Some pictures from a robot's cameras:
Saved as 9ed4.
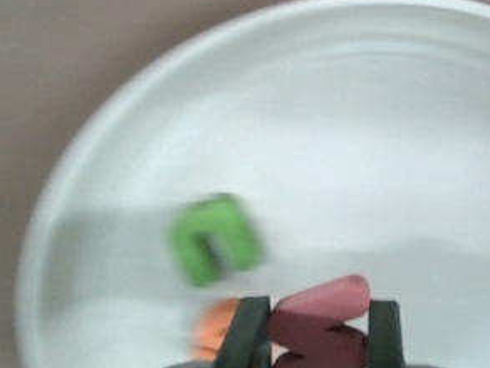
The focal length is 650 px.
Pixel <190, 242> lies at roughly 20.4 centimetres from the camera.
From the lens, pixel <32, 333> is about 20.1 centimetres away.
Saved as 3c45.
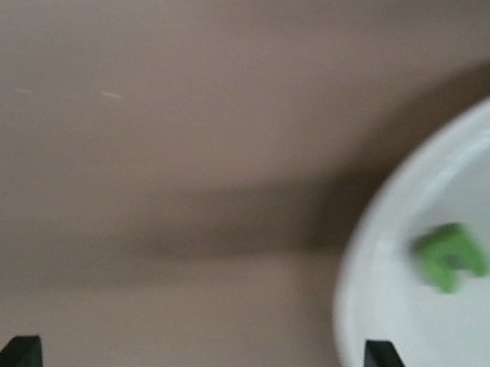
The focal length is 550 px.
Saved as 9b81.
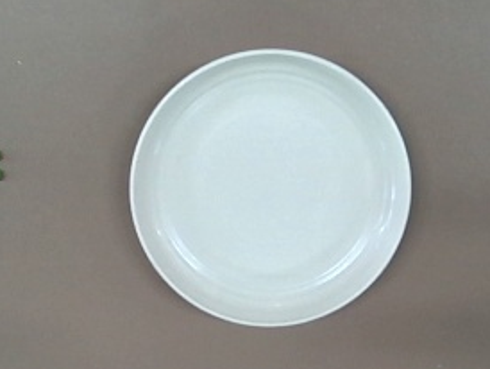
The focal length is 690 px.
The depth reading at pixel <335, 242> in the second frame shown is 22.7 centimetres.
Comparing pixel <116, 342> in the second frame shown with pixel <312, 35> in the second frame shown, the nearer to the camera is pixel <312, 35> in the second frame shown.
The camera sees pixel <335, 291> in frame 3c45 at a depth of 23.9 centimetres.
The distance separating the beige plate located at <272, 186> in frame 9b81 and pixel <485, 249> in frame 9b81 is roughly 16.8 centimetres.
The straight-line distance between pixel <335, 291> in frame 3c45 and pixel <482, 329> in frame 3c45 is 6.6 centimetres.
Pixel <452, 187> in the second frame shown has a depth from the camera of 20.5 centimetres.
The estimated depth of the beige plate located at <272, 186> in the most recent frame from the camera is 51.4 centimetres.
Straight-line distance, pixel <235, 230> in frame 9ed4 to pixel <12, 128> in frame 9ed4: 7.1 centimetres.
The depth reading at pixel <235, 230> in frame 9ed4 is 20.3 centimetres.
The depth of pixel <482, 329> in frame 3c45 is 23.9 centimetres.
